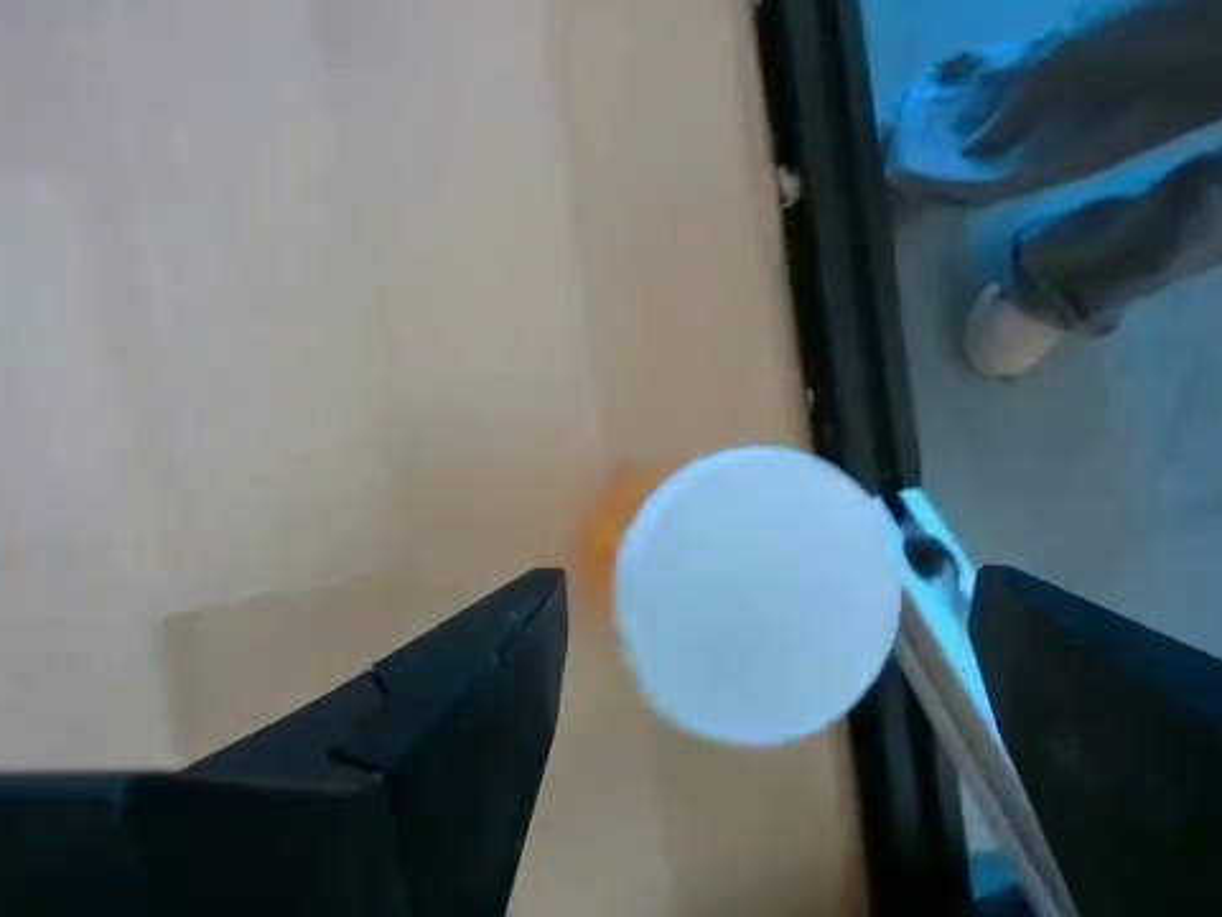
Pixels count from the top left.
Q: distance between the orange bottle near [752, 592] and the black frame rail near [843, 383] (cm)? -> 9.0 centimetres
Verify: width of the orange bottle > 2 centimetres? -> yep
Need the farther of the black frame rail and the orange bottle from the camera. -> the black frame rail
